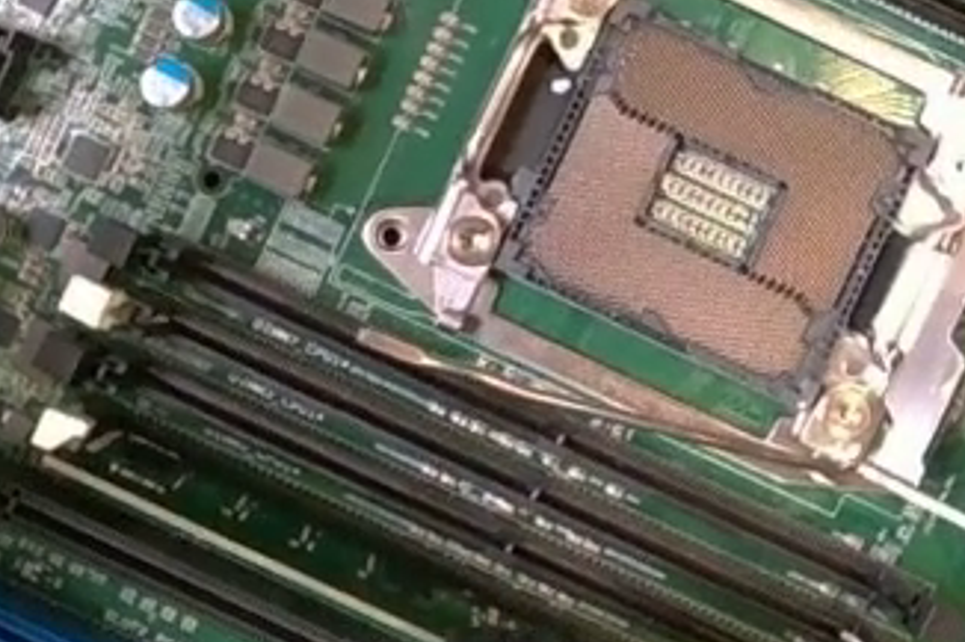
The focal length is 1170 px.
What width must the gripper clear to close on the processor chip @ (708, 205)?
(A) 190 millimeters (B) 57 millimeters (C) 85 millimeters (D) 127 millimeters
(B) 57 millimeters
What is the distance between the camera and the processor chip @ (708, 205)?
(A) 383 millimeters (B) 201 millimeters
(B) 201 millimeters
